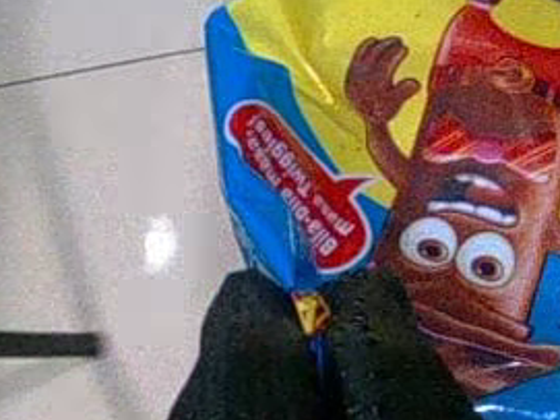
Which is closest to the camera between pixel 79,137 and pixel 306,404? pixel 306,404
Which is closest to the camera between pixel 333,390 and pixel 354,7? pixel 333,390
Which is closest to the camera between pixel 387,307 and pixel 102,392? pixel 387,307
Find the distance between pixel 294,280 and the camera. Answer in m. 0.103
